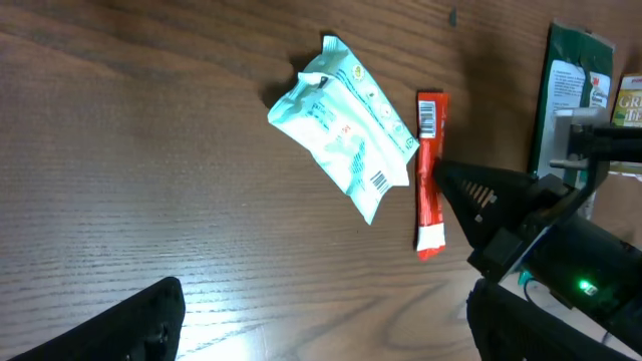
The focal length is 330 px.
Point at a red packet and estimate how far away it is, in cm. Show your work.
Location: (431, 100)
Opposite edges: (431, 257), (433, 92)
Size in the image = sqrt((433 - 431)**2 + (257 - 92)**2) = 165 px
True size ~ 16.1 cm
Depth = focal length * true size / size in the image = 330 * 16.1 / 165 = 32.2 cm
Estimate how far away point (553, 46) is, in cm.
35.9
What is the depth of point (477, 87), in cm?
32.5
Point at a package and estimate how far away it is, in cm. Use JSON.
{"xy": [335, 114], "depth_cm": 22.9}
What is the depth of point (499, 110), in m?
0.34
